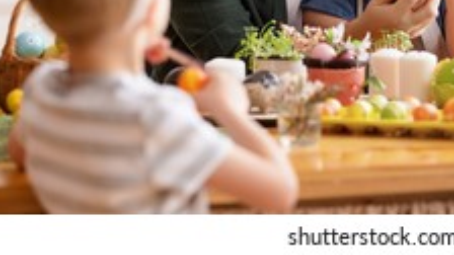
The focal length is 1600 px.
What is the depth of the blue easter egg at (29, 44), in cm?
291.4
